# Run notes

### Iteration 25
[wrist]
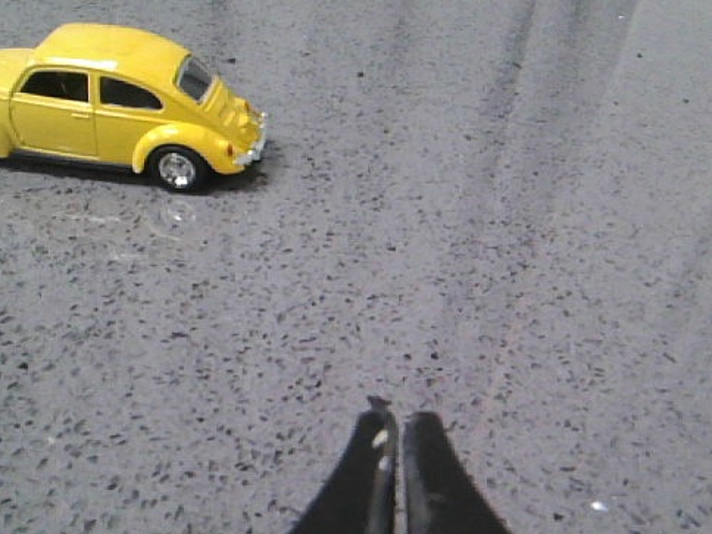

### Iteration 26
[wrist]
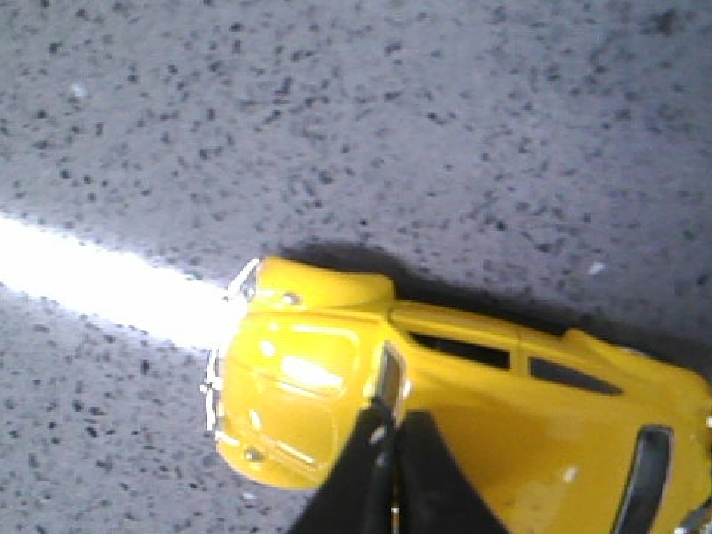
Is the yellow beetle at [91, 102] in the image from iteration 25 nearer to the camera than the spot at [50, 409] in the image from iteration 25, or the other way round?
spot at [50, 409] in the image from iteration 25

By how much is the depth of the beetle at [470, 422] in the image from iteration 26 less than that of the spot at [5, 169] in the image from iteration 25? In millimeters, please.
121

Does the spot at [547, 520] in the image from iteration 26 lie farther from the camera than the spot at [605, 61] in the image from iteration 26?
no

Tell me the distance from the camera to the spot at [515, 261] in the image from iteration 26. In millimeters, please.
164

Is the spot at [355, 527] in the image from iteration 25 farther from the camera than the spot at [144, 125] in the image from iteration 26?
no

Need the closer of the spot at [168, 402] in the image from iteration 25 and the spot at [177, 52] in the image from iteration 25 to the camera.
spot at [168, 402] in the image from iteration 25

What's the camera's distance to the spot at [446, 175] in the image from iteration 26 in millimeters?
165

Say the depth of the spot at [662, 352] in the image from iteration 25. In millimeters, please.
207

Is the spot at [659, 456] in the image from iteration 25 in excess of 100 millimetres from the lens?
yes

